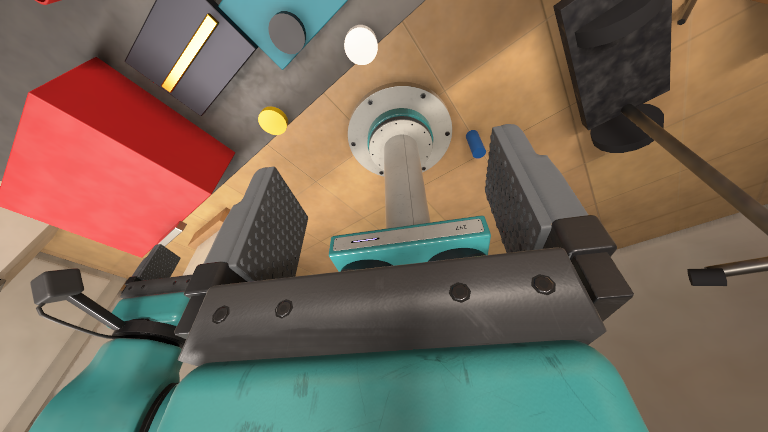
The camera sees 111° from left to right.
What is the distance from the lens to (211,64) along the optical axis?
432 millimetres

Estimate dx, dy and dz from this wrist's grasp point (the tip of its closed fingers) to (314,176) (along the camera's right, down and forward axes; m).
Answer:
(-0.425, -0.223, 1.514)

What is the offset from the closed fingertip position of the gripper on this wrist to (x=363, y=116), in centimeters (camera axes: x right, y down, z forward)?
(-10.0, -46.5, 117.6)

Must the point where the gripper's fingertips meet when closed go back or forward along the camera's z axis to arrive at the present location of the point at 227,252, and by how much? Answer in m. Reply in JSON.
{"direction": "back", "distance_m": 0.037}

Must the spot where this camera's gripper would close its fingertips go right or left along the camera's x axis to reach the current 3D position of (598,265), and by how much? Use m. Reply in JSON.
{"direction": "right", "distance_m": 0.052}

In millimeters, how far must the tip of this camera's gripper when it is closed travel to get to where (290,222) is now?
50

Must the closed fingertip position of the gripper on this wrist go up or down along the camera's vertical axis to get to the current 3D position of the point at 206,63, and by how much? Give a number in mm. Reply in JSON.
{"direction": "up", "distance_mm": 226}

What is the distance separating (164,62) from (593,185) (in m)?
2.15

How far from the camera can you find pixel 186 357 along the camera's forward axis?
6.5 centimetres

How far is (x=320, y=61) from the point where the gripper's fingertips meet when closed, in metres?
0.41

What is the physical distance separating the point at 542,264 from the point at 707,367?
2.75m

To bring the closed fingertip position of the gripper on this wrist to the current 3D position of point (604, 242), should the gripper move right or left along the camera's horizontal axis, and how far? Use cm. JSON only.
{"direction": "right", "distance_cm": 5.4}

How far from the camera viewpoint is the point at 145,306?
29.9cm

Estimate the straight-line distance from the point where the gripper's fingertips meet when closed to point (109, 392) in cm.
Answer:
31.7

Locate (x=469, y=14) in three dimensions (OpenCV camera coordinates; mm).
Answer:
(331, -781, 1044)

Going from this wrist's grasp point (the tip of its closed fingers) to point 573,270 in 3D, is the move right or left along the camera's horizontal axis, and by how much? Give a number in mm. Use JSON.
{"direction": "right", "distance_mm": 41}

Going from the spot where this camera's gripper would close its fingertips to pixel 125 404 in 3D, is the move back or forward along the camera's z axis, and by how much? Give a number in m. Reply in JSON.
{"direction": "forward", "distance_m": 0.105}

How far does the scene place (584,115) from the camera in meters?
1.20

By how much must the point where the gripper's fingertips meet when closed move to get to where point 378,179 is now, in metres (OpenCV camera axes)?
(-0.035, -0.209, 1.541)

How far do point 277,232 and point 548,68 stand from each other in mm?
1486
